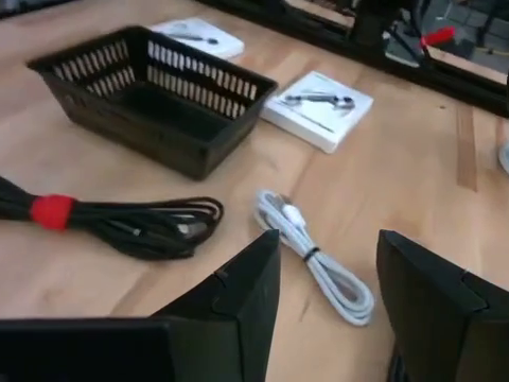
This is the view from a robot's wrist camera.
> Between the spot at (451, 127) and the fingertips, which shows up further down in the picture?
the fingertips
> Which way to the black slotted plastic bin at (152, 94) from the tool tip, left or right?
left
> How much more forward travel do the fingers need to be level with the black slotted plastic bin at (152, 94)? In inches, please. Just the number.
9.8
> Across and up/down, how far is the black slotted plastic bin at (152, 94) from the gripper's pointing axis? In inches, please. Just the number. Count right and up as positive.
[-6.2, 0.9]
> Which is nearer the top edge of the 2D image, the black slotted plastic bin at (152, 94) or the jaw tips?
the black slotted plastic bin at (152, 94)
